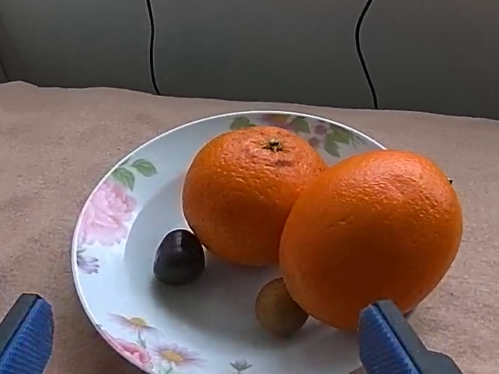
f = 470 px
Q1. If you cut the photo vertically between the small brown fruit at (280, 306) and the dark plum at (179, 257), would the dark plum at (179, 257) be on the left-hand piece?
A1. yes

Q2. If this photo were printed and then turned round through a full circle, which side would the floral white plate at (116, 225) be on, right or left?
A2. left

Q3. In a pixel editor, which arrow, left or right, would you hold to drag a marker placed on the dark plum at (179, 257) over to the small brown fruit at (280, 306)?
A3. right

